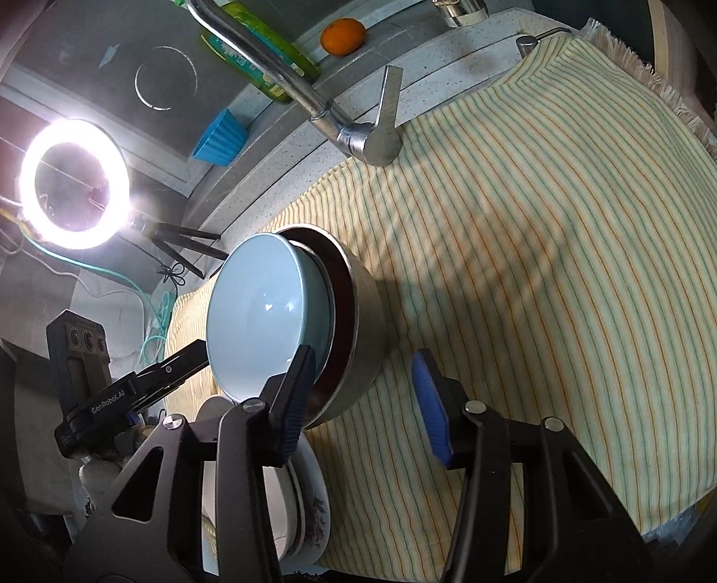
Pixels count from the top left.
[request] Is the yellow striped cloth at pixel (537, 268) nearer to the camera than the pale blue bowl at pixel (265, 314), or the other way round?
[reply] the yellow striped cloth
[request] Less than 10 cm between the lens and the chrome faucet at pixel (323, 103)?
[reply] no
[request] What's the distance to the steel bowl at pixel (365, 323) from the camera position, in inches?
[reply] 5.7 in
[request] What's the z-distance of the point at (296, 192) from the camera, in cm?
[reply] 41.5 cm
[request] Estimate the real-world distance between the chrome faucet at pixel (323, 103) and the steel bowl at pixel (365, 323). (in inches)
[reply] 9.0 in
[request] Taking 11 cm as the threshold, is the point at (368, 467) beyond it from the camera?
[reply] yes
